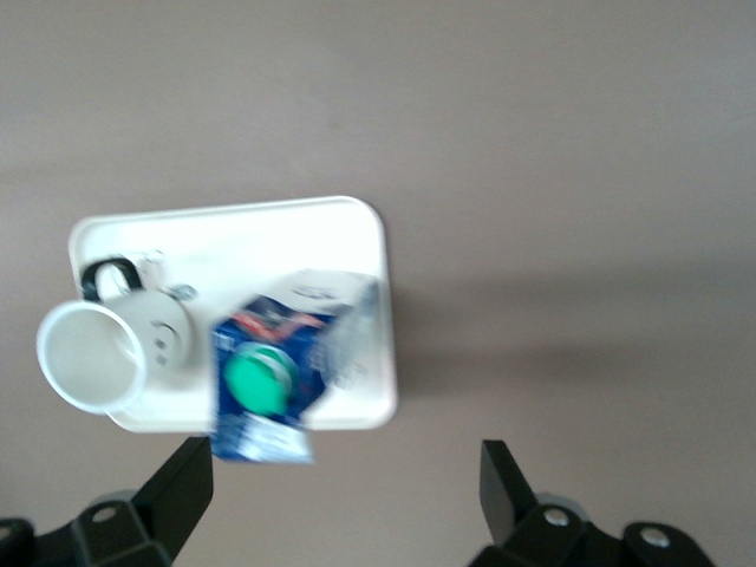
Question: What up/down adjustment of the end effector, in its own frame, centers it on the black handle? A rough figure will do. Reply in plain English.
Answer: Just 4 centimeters up.

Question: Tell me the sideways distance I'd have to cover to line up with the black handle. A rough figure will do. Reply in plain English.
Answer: 23 centimeters left.

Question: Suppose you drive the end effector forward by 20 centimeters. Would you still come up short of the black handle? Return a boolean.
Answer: true

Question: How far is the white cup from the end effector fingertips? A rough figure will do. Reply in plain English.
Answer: Distance is 36 centimeters.

